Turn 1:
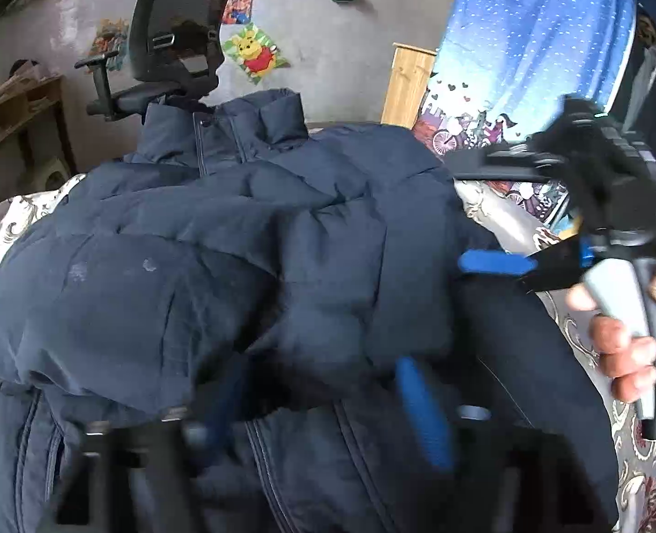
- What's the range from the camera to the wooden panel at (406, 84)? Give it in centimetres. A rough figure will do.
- 118 centimetres
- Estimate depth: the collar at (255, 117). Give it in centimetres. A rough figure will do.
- 35 centimetres
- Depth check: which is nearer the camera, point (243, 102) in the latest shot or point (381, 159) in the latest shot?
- Point (381, 159) in the latest shot
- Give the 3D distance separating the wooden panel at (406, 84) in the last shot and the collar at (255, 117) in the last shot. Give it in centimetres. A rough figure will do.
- 120 centimetres
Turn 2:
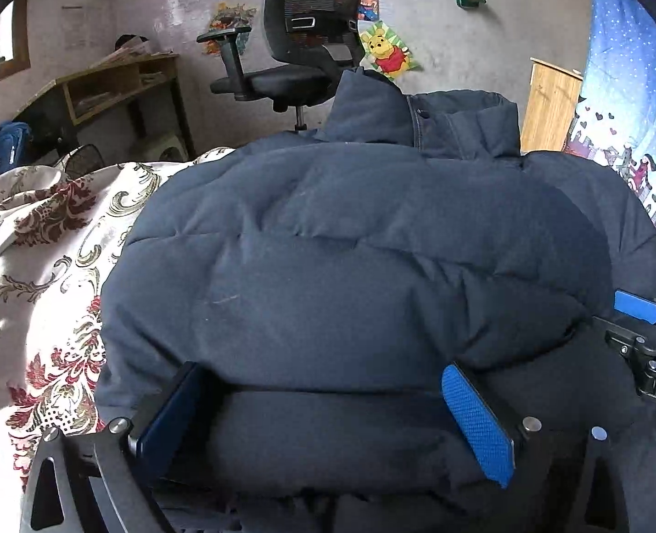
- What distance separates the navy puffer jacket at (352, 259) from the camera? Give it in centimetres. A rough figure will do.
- 11 centimetres
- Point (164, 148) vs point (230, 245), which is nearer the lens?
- Point (230, 245)
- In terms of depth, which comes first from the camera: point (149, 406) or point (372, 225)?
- Point (149, 406)
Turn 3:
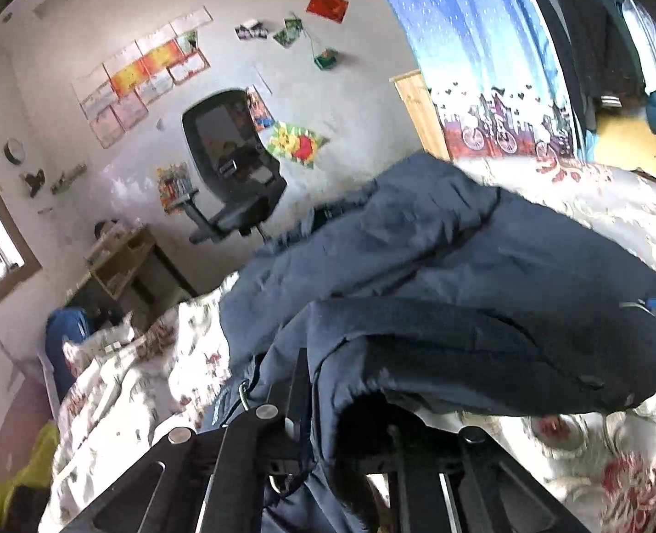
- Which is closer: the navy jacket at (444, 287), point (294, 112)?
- The navy jacket at (444, 287)
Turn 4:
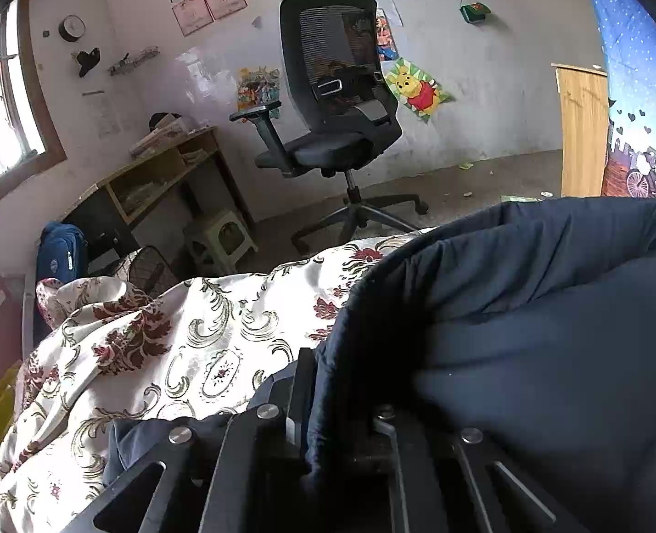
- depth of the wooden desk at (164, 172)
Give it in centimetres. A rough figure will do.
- 94 centimetres
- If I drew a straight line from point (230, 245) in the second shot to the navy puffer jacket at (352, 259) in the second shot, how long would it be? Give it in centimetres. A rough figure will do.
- 5 centimetres
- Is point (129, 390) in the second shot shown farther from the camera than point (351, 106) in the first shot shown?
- No
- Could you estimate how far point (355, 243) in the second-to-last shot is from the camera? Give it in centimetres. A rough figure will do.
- 37 centimetres
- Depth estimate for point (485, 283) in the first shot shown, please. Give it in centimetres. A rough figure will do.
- 23 centimetres
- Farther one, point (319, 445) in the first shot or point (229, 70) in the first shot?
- Point (229, 70) in the first shot
